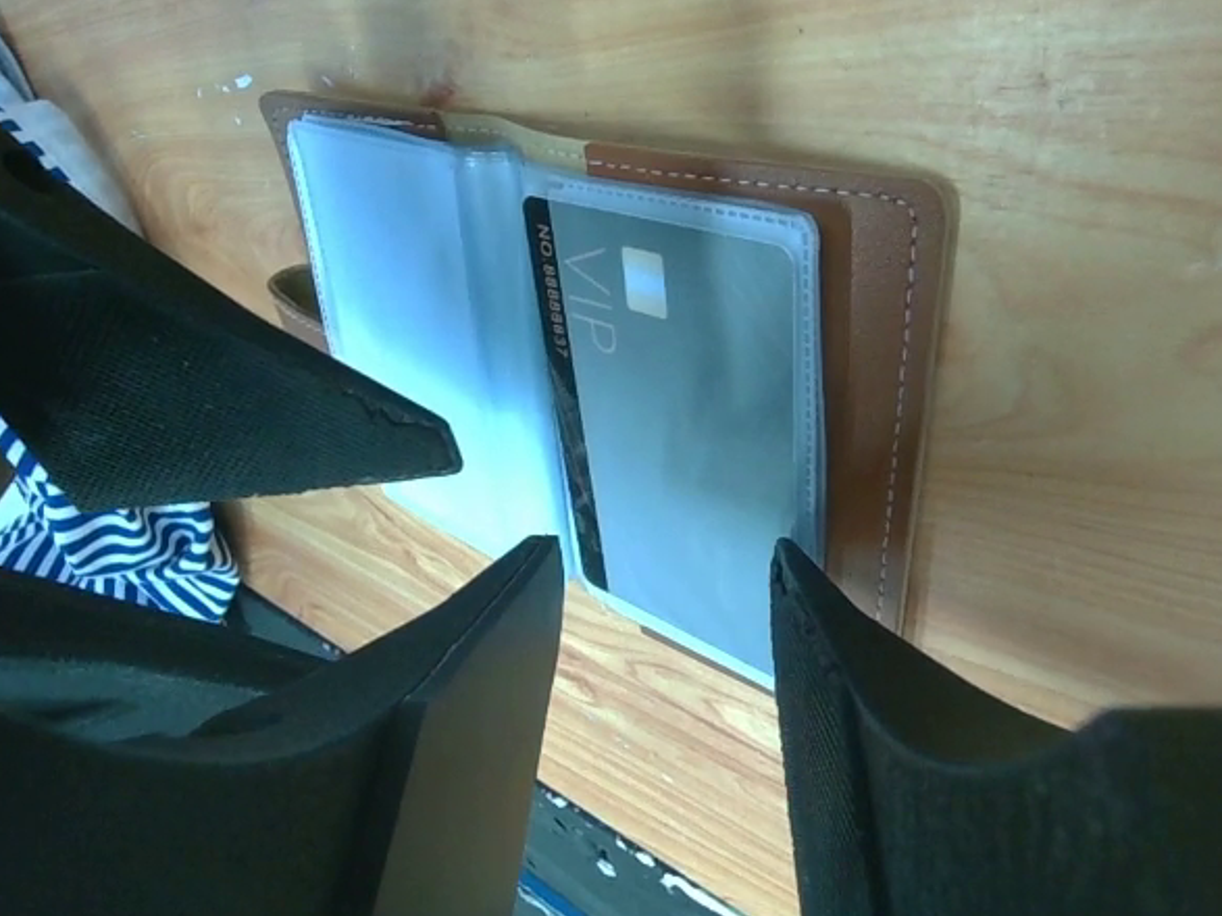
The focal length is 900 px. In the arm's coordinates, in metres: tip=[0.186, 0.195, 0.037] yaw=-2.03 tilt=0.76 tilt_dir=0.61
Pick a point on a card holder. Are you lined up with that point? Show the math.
Card holder: pixel (619, 377)
Going straight down, the gripper lands at: (709, 521)
Gap right in the image ≈ -0.018 m
Gap up in the image ≈ 0.023 m
Image right, in the arm's axes = (cos(yaw), sin(yaw)) = (cos(-2.03), sin(-2.03)) = (-0.443, -0.896)
Image up, in the arm's axes = (-sin(yaw), cos(yaw)) = (0.896, -0.443)
Move = gap right × image right + gap up × image up = -0.018 × (-0.443, -0.896) + 0.023 × (0.896, -0.443) = (0.029, 0.006) m
Goal = tip + move = (0.186, 0.195) + (0.029, 0.006) = (0.215, 0.201) m
Length of the move = √(0.029² + 0.006²) = 0.030 m
Lined up (within 0.02 m)? 0.030 ≥ 0.02, so no
